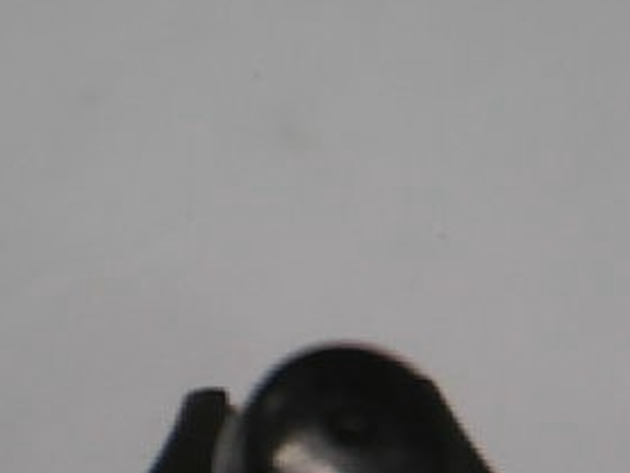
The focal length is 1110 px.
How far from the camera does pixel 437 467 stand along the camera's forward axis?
3.08 inches

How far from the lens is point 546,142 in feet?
0.825

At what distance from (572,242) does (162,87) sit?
117mm

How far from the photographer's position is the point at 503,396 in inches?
8.77

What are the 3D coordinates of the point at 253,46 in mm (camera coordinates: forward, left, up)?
(292, 16, 50)

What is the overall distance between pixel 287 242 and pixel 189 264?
24 millimetres

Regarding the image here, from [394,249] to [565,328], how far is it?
0.041 metres

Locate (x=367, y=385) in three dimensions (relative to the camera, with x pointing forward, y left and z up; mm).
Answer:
(81, -4, -11)

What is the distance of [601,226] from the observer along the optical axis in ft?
0.778

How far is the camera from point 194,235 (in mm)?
264

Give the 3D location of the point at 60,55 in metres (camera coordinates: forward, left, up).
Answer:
(0.310, 0.072, 0.051)

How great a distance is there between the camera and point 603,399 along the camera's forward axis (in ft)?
0.715

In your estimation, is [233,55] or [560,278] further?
[233,55]

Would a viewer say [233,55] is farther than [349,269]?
Yes

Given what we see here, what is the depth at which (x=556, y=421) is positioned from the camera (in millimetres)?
218

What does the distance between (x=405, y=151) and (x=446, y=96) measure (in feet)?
0.059

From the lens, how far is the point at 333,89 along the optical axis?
27.6 centimetres

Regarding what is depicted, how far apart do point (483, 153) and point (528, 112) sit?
0.049 feet

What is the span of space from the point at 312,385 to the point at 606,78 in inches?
7.60

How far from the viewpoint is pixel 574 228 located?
23.9 centimetres
